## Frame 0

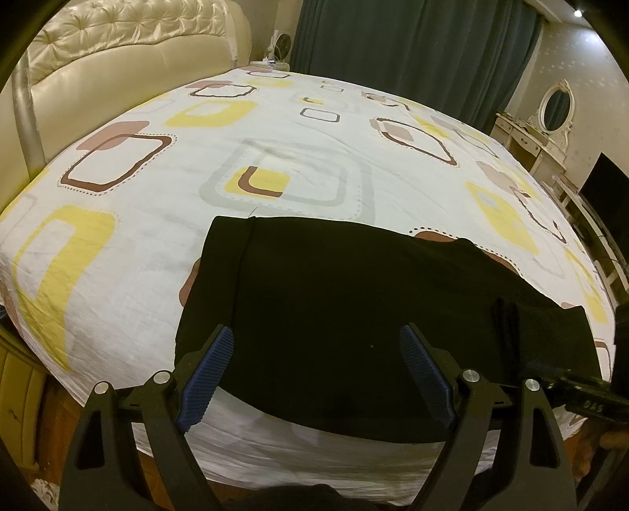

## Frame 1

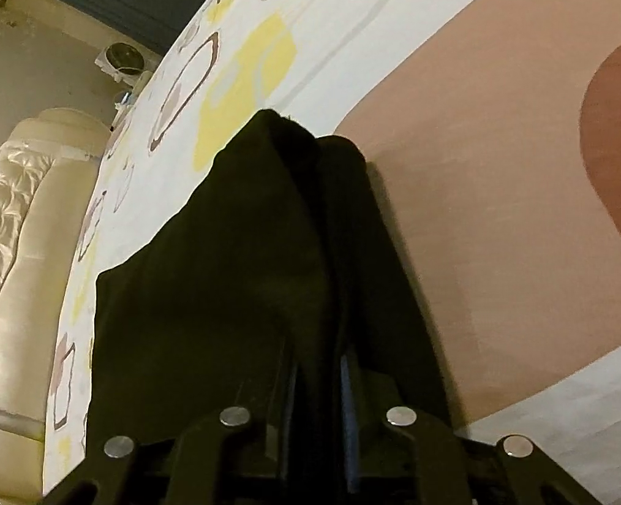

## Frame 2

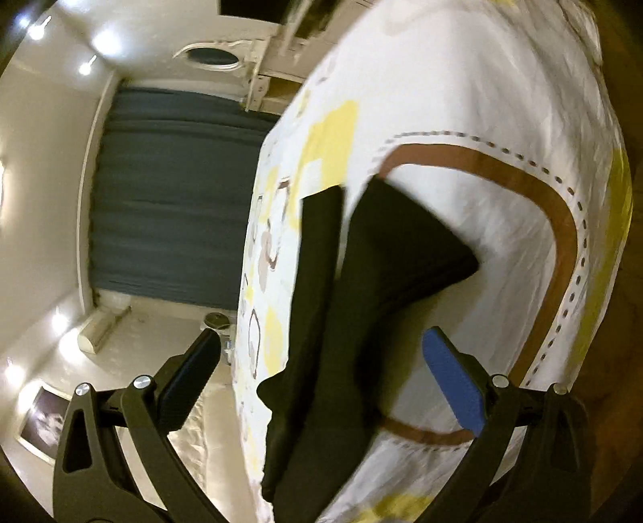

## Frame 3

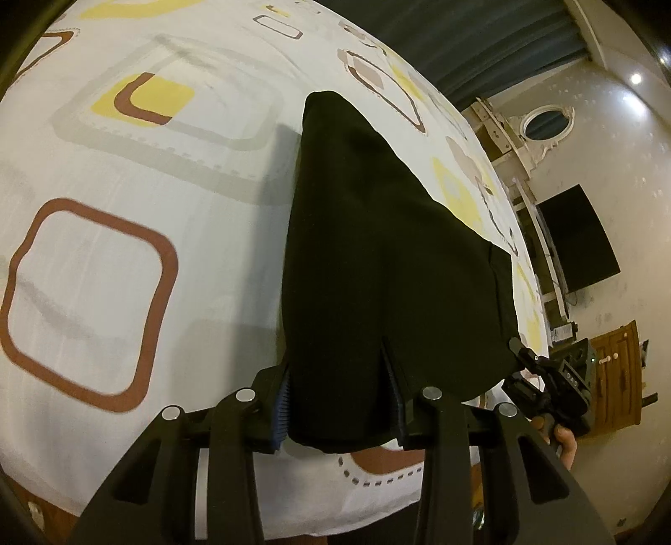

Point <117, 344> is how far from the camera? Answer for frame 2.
Along the camera's viewing axis, point <117, 344> is 213.2 cm out.
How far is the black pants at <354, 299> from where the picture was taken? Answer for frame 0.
The distance from the camera to the black pants at <354, 299> is 19.2 cm.
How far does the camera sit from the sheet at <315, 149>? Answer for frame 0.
The sheet at <315, 149> sits 41.6 cm from the camera.
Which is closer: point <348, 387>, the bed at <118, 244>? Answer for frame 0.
Checking point <348, 387> against the bed at <118, 244>, the one with less depth is point <348, 387>.
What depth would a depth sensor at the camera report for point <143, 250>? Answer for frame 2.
Along the camera's viewing axis, point <143, 250> is 263.2 cm out.
